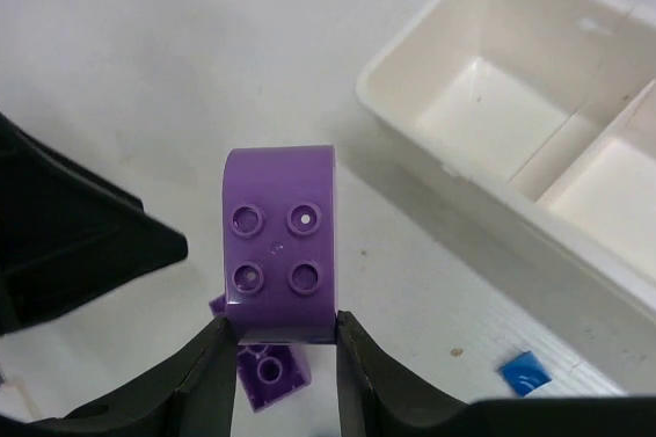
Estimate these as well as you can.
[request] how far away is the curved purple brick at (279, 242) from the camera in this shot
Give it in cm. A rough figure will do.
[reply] 13 centimeters.
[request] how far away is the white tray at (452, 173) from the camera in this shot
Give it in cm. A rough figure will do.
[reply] 20 centimeters.
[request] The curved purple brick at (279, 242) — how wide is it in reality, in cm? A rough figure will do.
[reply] 3 centimeters.
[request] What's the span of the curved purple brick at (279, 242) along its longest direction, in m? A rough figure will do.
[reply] 0.06 meters.
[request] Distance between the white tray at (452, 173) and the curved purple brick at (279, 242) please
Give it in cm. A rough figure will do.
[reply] 10 centimeters.
